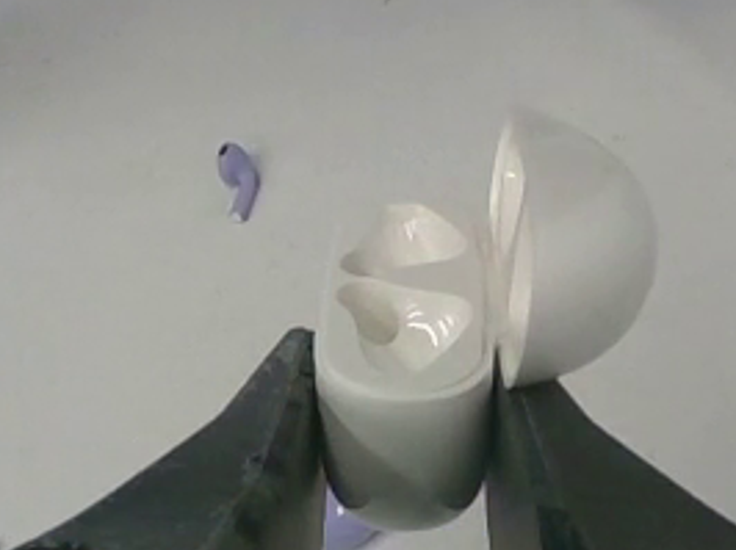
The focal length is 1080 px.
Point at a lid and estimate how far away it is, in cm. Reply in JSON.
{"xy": [571, 219], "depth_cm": 12.0}
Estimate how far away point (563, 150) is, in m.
0.124
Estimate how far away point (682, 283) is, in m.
0.357
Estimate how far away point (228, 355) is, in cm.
37.7
